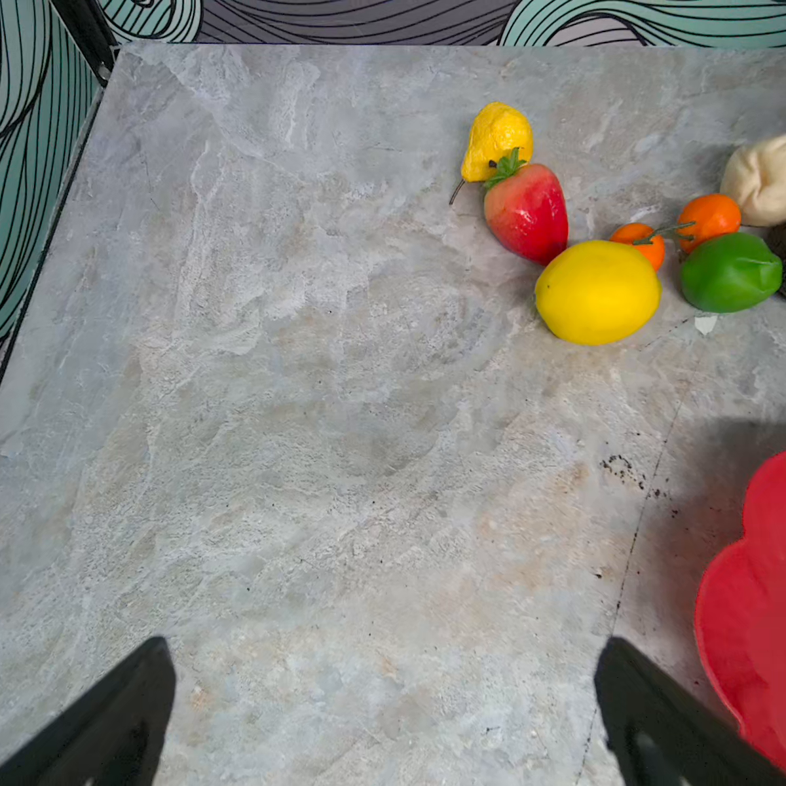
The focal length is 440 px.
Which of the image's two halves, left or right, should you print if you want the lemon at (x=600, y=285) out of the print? Left
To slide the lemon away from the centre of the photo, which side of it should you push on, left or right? Left
